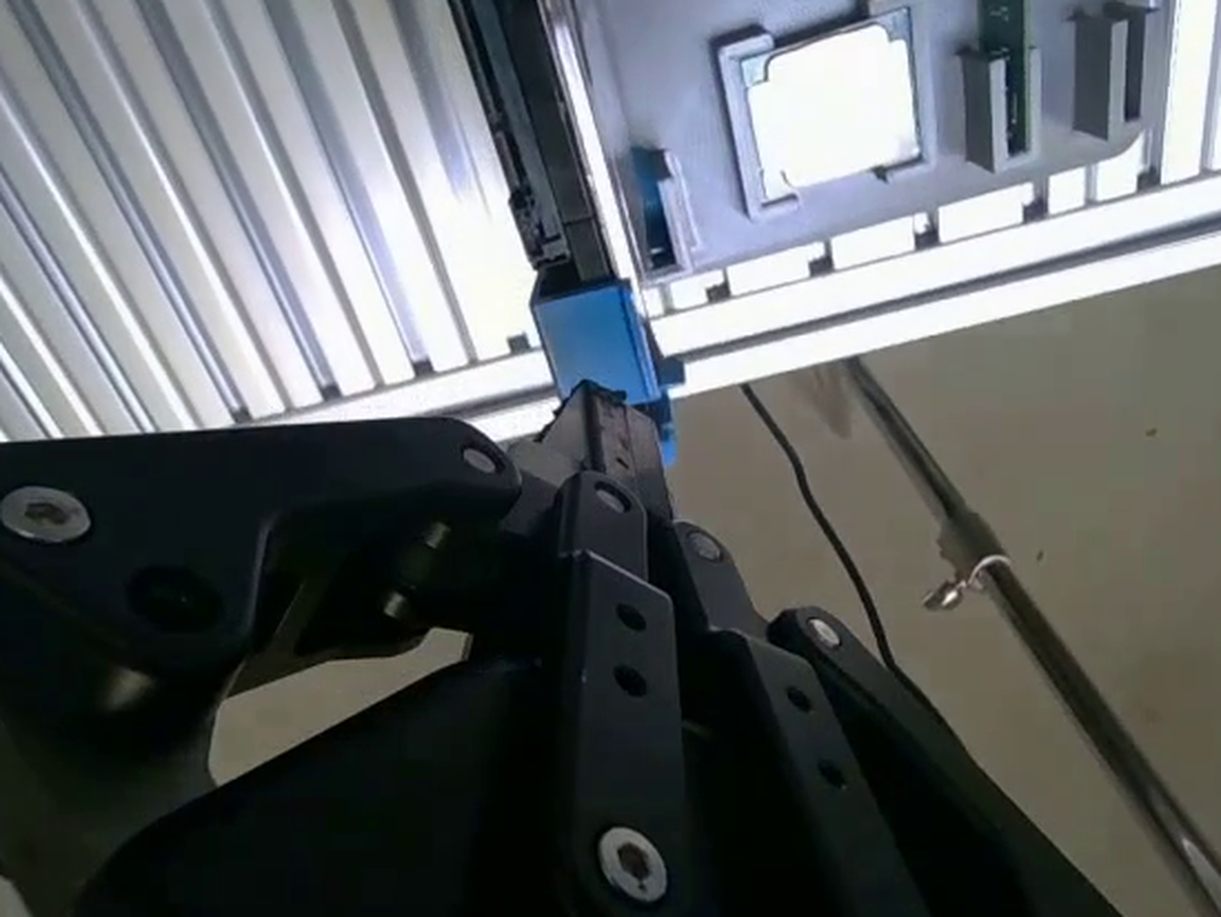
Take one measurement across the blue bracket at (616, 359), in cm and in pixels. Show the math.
True span ≈ 2.2 cm
Edges: (563, 395), (652, 336)
Span in the image = √((652 - 563)² + (395 - 336)²) = 107 px
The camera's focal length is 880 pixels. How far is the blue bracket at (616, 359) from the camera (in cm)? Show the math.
Depth = focal length · true span / span in the image = 880 · 2.2 / 107 = 18.1 cm
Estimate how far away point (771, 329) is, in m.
0.35
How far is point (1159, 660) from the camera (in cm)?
155.5
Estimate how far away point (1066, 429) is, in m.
1.32
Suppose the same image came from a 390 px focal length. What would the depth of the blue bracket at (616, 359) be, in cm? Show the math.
Depth = focal length · true span / span in the image = 390 · 2.2 / 107 = 8.0 cm
